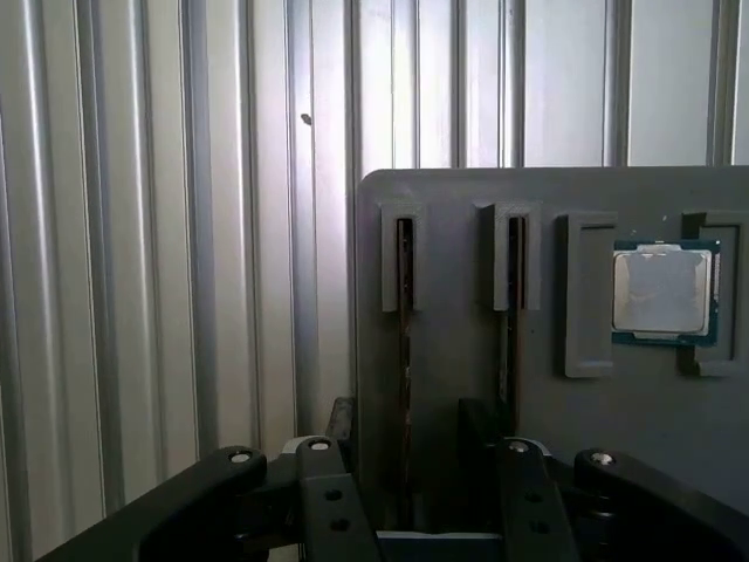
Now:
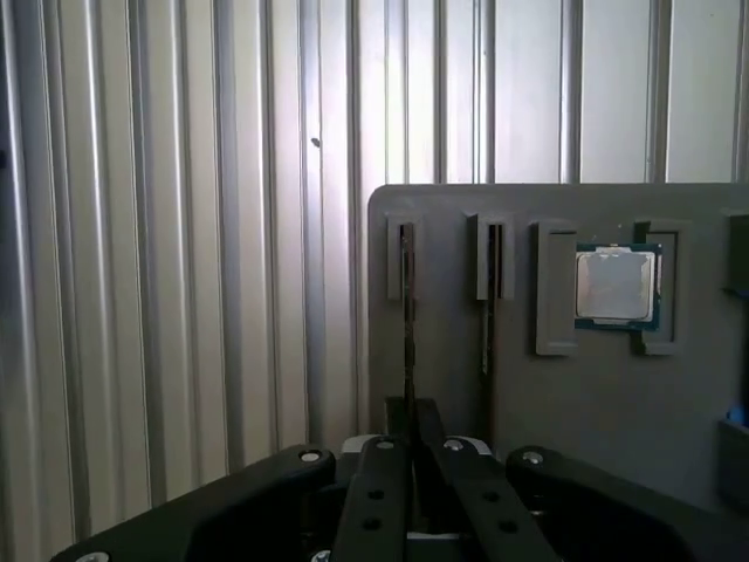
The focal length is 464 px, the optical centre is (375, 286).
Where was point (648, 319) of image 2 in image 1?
[704, 332]
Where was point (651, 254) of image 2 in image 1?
[707, 253]
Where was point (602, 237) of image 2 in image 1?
[643, 232]
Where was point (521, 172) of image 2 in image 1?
[555, 155]
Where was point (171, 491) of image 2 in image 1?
hidden
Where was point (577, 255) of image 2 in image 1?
[614, 255]
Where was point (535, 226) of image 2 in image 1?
[563, 219]
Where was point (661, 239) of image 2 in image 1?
[719, 234]
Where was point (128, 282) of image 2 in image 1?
[80, 284]
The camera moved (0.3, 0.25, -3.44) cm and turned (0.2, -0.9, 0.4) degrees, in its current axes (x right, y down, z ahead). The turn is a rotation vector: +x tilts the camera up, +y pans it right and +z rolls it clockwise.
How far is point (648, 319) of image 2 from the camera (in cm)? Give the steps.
In image 1: (704, 332)
Lens distortion: small
Without the rotation = (704, 332) rotated by (-0.2, 0.9, -0.4) degrees = (716, 332)
Disparity in x = 716 - 648 = 68 px
Pixels from centre = 716 - 375 = 341 px
Depth = (focal length * move right - pixels from centre * move ahead) / disparity = (464 * 0.3 - 341 * (-3.44)) / 68 = (139.2 - (-1173.04)) / 68 = 1312.24 / 68 = 19.3 cm
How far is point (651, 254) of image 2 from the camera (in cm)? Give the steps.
In image 1: (707, 253)
Lens distortion: small
Without the rotation = (707, 253) rotated by (-0.2, 0.9, -0.4) degrees = (718, 252)
Disparity in x = 718 - 651 = 67 px
Pixels from centre = 718 - 375 = 343 px
Depth = (focal length * move right - pixels from centre * move ahead) / disparity = (464 * 0.3 - 343 * (-3.44)) / 67 = (139.2 - (-1179.92)) / 67 = 1319.12 / 67 = 19.7 cm
